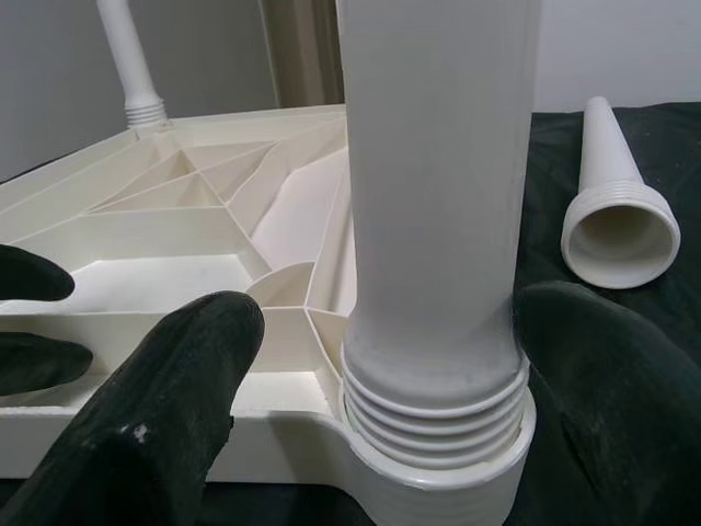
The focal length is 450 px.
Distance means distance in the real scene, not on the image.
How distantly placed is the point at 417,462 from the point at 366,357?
2.6 centimetres

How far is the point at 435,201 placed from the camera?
0.072 metres

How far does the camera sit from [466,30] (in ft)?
0.199

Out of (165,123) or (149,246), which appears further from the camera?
(165,123)

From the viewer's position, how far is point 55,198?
31.0 centimetres

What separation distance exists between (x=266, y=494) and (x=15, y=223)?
0.260 metres

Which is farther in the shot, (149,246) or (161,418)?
(149,246)

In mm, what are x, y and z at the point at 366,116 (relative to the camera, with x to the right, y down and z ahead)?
(3, -23, 71)

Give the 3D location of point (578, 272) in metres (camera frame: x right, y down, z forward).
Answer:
(0.102, 0.007, 0.198)

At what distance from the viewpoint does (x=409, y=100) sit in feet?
0.217

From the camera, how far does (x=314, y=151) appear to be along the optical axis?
40.3 cm

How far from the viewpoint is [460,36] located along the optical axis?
61 millimetres

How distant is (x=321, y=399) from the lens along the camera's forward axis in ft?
0.498

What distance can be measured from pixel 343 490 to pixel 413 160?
0.316 feet

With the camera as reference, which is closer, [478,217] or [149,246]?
[478,217]

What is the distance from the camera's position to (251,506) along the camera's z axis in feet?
0.404

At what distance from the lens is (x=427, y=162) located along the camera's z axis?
6.9 cm

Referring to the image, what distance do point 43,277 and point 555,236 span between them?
24.3 centimetres

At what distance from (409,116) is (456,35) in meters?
0.013

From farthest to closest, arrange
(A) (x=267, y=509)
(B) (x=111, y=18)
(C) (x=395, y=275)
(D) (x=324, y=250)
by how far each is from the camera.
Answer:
(B) (x=111, y=18)
(D) (x=324, y=250)
(A) (x=267, y=509)
(C) (x=395, y=275)

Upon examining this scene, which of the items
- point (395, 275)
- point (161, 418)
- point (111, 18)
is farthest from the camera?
point (111, 18)

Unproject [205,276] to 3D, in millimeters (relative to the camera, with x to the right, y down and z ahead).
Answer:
(-77, 10, 234)

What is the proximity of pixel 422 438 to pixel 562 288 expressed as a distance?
0.043m
